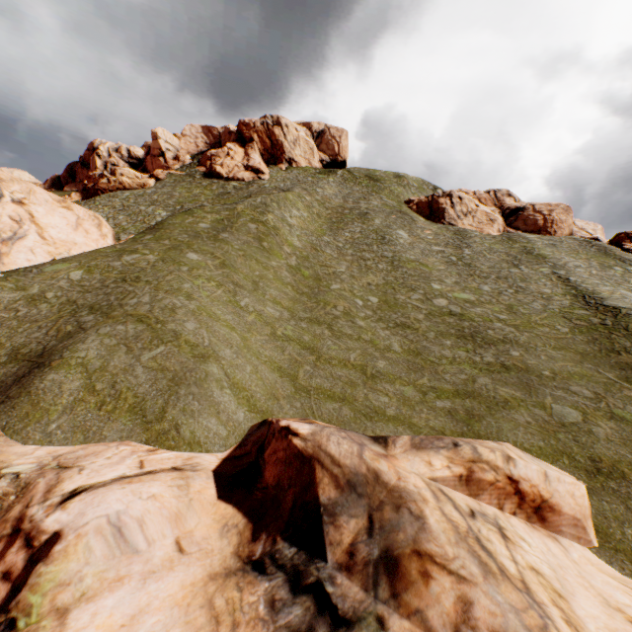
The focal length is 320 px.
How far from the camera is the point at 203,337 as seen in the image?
15.3m

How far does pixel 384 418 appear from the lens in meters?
14.7

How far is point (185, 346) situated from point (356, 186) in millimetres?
58785

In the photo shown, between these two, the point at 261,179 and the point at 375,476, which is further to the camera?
the point at 261,179

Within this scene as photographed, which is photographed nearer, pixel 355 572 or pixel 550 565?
pixel 355 572

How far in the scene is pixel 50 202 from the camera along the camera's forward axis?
77.8 feet

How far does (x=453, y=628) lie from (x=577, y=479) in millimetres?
9390

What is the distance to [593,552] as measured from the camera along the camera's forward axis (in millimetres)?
9578

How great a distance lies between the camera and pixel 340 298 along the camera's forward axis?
25.9 m

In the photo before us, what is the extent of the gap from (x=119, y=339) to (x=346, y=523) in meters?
12.0

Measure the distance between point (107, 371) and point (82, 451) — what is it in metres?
3.49

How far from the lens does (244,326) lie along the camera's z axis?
60.0 feet

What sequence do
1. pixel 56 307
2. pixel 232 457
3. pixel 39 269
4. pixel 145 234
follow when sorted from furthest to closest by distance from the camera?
pixel 145 234 > pixel 39 269 > pixel 56 307 > pixel 232 457

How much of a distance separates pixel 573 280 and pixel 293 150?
195 feet

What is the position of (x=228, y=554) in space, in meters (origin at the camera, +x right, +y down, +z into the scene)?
(-2.18, 5.94, 7.87)

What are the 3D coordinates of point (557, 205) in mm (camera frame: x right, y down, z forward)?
(37105, -16921, 48562)

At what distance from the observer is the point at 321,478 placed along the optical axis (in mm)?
8375

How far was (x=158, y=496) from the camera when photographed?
27.0 ft

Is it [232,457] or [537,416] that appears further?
[537,416]

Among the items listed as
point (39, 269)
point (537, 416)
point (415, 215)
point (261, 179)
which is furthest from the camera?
point (261, 179)

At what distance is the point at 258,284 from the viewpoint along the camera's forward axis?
2350 centimetres

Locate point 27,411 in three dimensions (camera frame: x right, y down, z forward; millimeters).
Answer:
(-9776, 3225, 10695)

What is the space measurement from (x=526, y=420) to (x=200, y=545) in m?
14.5
